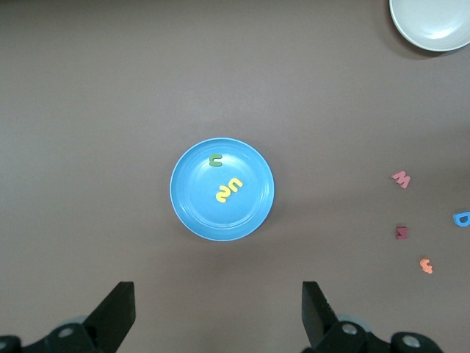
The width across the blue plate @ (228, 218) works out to 20 cm.
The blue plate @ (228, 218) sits 56 cm from the camera.
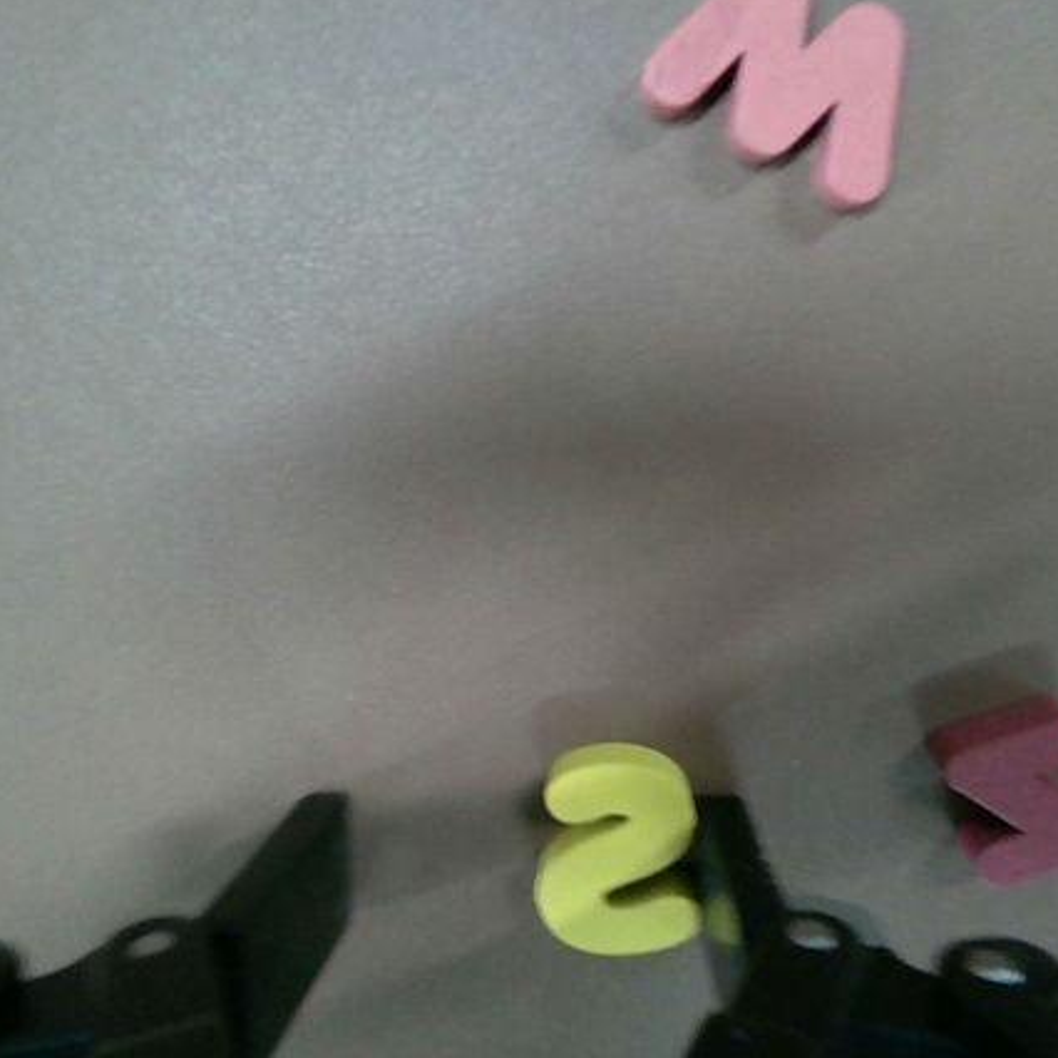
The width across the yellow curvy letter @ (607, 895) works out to 2 cm.
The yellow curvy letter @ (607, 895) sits 15 cm from the camera.
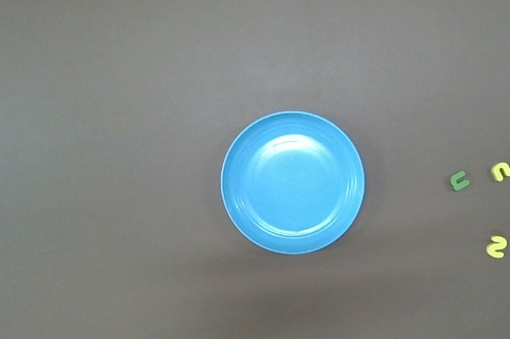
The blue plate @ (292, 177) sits 57 cm from the camera.
